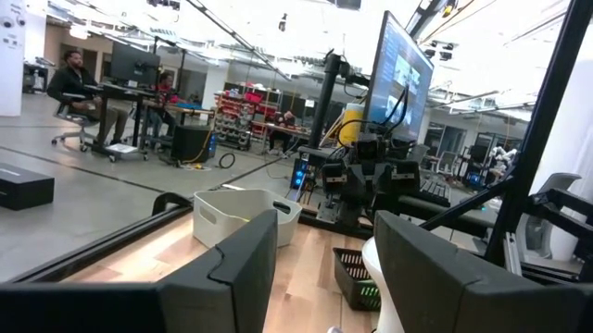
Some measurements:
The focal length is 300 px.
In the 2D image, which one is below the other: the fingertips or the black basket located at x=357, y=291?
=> In the 2D image, the black basket located at x=357, y=291 is below the fingertips.
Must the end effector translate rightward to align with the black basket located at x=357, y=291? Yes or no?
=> yes
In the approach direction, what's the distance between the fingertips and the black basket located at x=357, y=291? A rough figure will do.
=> 21 cm from the fingertips.
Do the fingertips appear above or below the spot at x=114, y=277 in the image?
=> In the image, the fingertips are above the spot at x=114, y=277.
